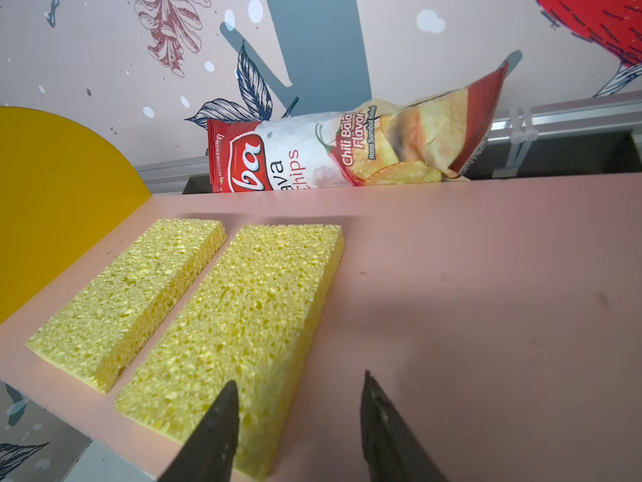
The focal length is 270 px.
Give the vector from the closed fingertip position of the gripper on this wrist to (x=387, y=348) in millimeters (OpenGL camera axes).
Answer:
(37, 4, -30)

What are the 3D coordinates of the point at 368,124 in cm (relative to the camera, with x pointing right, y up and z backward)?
(3.3, 7.8, -19.5)

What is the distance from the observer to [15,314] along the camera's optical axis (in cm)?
20.9

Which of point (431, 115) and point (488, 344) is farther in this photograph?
point (431, 115)

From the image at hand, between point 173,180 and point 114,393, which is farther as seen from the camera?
point 173,180

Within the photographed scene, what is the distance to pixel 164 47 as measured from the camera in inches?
12.08

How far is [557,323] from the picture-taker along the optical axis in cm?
11.7

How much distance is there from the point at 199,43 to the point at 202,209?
0.598ft

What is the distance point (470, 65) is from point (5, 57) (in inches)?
24.51

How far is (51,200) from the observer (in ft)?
0.759

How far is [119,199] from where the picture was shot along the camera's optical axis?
287mm

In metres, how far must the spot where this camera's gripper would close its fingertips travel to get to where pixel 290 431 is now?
0.026

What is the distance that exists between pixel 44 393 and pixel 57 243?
15.0cm

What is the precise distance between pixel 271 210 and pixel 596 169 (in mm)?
240

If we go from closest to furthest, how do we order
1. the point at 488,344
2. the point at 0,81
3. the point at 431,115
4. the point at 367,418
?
the point at 367,418
the point at 488,344
the point at 431,115
the point at 0,81

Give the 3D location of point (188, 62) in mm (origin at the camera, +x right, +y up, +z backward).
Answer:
(-159, 201, -310)

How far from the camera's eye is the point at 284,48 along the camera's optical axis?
0.907 ft

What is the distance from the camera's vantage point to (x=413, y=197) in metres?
0.198

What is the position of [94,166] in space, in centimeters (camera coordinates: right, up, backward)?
(-23.5, 7.3, -26.3)

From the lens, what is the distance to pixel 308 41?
267mm

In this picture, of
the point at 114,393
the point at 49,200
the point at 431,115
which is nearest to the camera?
the point at 114,393

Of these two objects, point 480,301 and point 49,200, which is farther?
point 49,200

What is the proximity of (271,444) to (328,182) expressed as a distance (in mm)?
174

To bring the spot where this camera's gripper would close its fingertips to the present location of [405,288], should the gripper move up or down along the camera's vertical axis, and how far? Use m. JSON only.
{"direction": "up", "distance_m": 0.026}

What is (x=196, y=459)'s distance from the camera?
0.199 feet

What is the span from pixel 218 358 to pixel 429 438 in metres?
0.089

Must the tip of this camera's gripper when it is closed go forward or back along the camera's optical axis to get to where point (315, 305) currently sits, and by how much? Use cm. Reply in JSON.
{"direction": "forward", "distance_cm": 4.3}
